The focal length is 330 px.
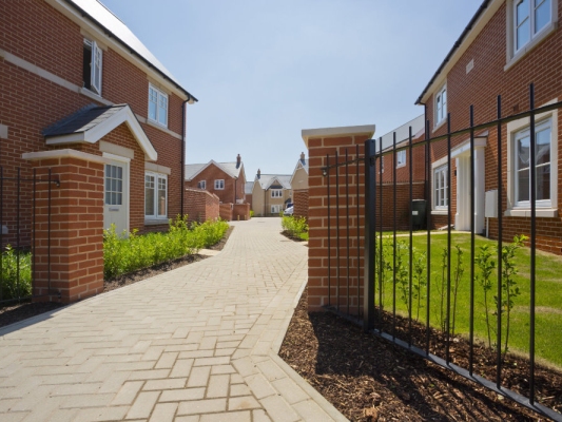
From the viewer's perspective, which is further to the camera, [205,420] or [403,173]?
[403,173]

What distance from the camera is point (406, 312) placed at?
139 inches

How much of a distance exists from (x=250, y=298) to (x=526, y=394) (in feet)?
9.32

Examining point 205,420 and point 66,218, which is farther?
point 66,218

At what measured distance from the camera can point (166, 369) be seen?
231 centimetres

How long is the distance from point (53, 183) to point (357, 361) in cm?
383

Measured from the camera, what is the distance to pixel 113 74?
30.2 ft

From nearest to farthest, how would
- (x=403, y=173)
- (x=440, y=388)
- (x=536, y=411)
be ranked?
(x=536, y=411), (x=440, y=388), (x=403, y=173)

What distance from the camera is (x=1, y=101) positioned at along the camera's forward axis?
611 cm

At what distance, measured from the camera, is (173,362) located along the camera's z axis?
2.42m

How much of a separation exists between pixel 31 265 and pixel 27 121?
13.4ft

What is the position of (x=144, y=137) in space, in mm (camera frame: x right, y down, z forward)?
(-3672, -1973, 8787)

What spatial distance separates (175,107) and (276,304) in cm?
1080

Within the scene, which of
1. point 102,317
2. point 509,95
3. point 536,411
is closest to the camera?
point 536,411

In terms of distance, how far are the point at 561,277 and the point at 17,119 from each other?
31.8 ft

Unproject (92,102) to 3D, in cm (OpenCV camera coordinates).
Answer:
(-495, -283, 851)

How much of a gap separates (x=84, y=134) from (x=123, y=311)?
4.20m

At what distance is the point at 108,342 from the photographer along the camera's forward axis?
9.09ft

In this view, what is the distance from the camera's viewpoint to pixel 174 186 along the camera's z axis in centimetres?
1217

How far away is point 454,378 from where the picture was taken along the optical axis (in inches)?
85.0

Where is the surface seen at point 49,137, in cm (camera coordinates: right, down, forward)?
(-483, -152, 674)

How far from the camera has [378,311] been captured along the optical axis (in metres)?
3.41

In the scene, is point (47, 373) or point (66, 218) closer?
point (47, 373)
